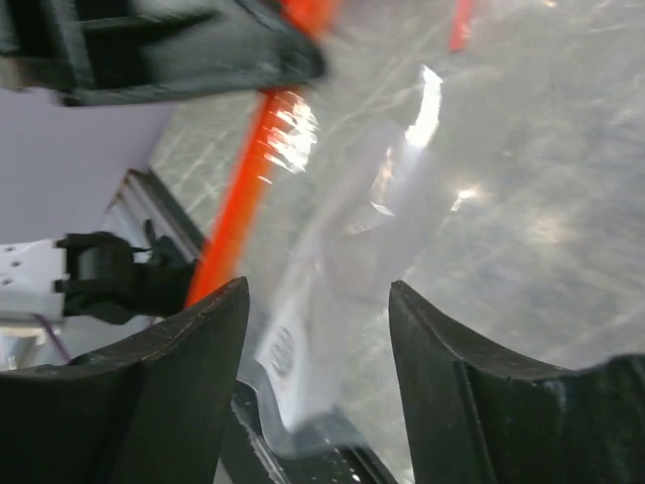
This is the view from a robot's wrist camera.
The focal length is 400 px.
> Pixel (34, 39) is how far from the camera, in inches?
Roughly 5.3 inches from the viewpoint.
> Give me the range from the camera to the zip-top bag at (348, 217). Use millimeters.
Estimated at 387 millimeters.
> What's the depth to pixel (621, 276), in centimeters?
That's 24.8 centimeters.
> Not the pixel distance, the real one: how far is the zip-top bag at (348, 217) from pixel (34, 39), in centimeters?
I'd say 28.3 centimeters.
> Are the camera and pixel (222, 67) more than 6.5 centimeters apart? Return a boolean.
True
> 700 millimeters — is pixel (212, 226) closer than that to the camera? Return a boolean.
True
